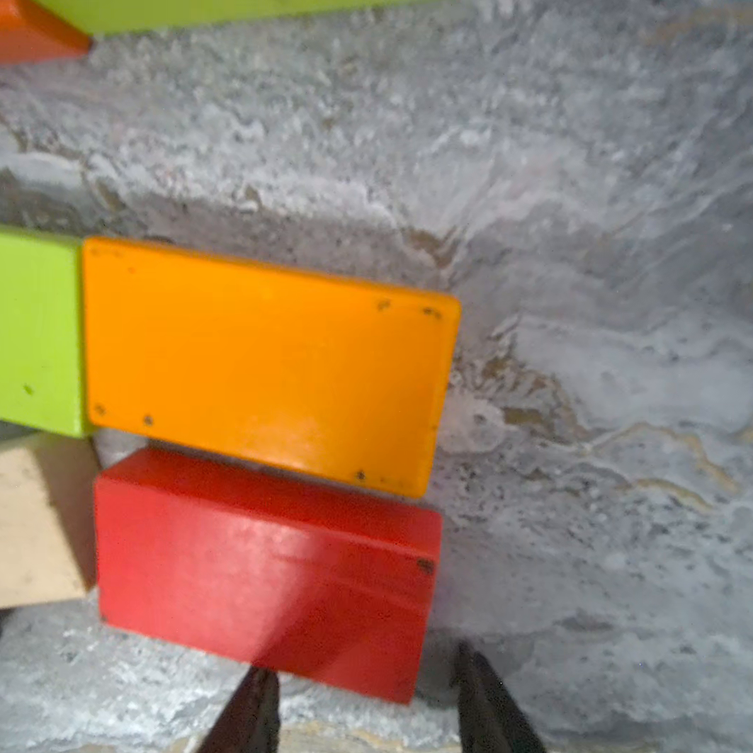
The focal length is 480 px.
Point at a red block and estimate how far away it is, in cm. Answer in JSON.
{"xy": [282, 574], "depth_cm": 8.0}
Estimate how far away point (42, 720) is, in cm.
12.0
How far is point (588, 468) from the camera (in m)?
0.082
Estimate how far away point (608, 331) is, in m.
0.076
